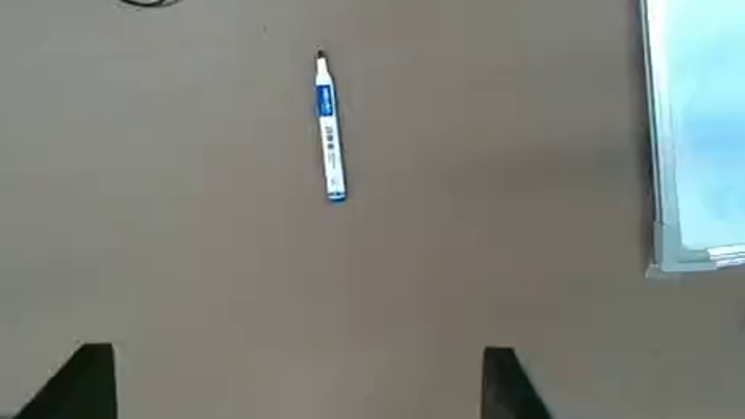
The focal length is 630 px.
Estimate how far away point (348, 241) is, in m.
0.59
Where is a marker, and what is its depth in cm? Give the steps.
Pixel: (323, 82)
Endpoints: (320, 50), (336, 201)
Span in pixels = sqrt((336 - 320)**2 + (201 - 50)**2) = 152 px
Physical span ~ 13.6 cm
Depth = focal length * physical span / span in pixels = 630 * 13.6 / 152 = 56.4 cm
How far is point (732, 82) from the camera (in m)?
0.53
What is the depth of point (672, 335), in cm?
57.5
